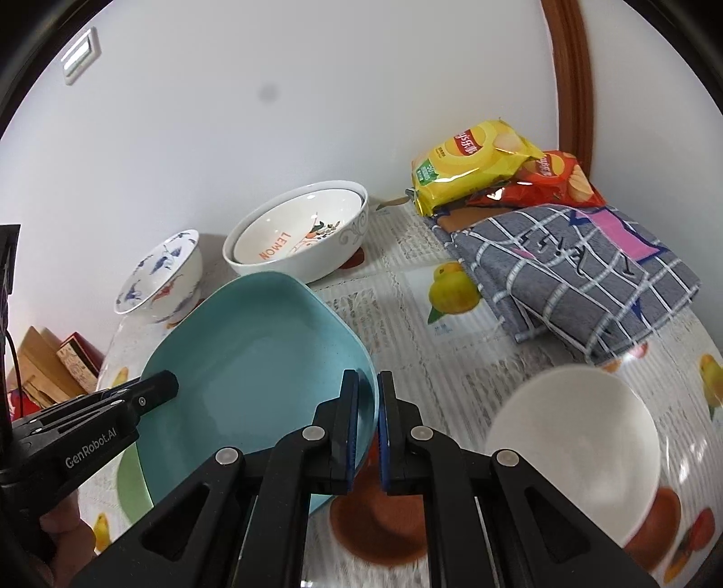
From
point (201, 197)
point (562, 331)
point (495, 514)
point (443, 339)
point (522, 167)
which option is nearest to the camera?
point (495, 514)

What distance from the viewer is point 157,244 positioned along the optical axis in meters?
0.397

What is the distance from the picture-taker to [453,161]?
316 mm

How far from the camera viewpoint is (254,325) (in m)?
0.164

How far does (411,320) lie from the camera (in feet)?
0.859

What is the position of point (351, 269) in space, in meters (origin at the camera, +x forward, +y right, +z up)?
(0.333, -0.019, 0.046)

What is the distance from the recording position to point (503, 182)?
316 mm

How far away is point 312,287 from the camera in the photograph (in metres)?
0.324

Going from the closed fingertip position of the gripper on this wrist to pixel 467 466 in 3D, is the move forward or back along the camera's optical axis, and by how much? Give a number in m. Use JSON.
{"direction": "back", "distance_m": 0.065}

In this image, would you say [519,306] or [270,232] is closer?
[519,306]

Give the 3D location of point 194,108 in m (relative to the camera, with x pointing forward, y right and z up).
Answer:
(0.272, -0.257, 0.296)

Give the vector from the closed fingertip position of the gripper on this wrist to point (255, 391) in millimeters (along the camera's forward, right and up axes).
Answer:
(12, -63, -10)

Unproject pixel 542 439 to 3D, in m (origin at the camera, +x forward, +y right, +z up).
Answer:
(0.140, 0.113, -0.085)

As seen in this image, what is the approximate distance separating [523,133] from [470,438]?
0.518m

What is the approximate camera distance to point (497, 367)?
207mm

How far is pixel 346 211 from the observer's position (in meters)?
0.369

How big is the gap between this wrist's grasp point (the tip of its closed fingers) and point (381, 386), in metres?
0.029

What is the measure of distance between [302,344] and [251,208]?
354 mm

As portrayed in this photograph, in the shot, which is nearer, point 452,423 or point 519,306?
point 452,423

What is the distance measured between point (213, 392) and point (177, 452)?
0.156 feet

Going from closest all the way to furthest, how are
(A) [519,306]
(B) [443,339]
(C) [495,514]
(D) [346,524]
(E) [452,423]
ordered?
(C) [495,514] < (D) [346,524] < (E) [452,423] < (A) [519,306] < (B) [443,339]

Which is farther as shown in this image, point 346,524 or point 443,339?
point 443,339

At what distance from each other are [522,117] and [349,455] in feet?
1.856

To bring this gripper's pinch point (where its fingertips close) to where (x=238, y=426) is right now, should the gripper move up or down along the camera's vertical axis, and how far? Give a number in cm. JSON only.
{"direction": "down", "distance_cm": 2.8}

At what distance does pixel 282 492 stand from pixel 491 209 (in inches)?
15.69

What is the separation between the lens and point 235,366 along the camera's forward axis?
0.504 feet

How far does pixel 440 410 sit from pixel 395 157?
0.376 metres
